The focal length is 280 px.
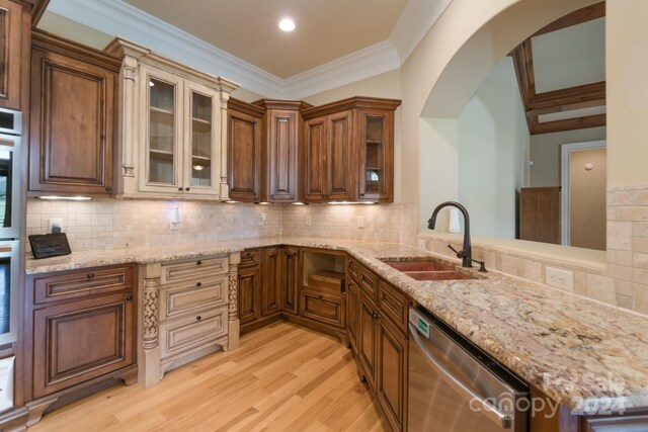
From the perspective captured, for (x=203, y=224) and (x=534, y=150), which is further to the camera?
(x=534, y=150)

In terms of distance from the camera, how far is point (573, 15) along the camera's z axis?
2254mm

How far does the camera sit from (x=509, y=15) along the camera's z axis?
60.5 inches

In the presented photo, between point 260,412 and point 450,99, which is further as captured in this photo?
point 450,99

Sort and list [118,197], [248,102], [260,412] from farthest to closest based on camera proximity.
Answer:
[248,102] > [118,197] > [260,412]

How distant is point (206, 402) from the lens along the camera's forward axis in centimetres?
190

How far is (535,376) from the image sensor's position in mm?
593

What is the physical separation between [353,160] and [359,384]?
6.63 feet

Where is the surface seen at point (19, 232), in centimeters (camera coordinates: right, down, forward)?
(-168, 9, 156)

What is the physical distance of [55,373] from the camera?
1746 mm

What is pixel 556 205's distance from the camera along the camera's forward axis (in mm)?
3414

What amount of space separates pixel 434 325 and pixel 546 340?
1.25 ft

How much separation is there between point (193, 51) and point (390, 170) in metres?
2.40

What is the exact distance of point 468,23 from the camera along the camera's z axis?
1.78 meters

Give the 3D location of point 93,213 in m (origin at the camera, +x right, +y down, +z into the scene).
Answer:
(-1.87, -0.02, 2.29)

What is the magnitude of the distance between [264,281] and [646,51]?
297 centimetres

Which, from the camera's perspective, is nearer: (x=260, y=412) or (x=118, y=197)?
(x=260, y=412)

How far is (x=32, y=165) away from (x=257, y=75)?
248 cm

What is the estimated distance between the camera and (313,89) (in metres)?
3.67

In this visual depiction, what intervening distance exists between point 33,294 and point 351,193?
248 cm

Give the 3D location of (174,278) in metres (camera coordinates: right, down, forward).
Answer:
(-1.18, 0.49, 2.23)

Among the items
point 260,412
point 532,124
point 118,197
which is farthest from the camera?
point 532,124

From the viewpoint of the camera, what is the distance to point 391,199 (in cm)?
299
